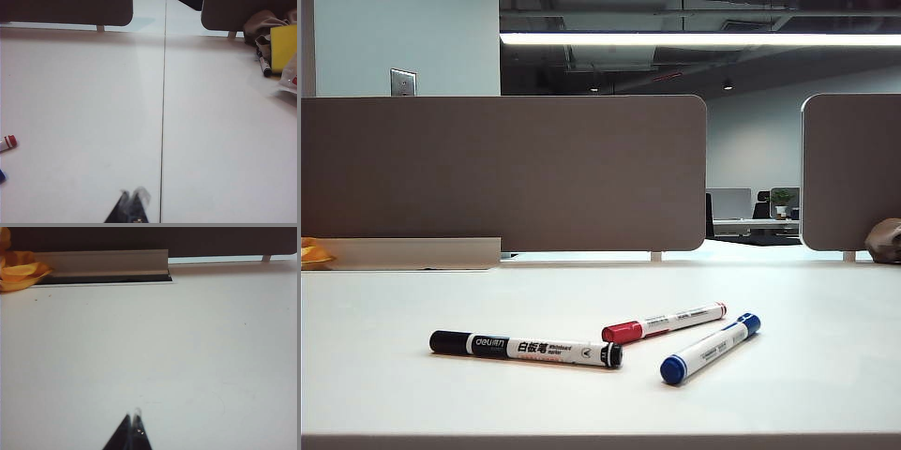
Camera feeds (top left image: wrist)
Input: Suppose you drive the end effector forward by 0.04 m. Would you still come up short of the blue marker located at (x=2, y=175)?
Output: yes
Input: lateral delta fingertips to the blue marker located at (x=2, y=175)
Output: left by 0.155 m
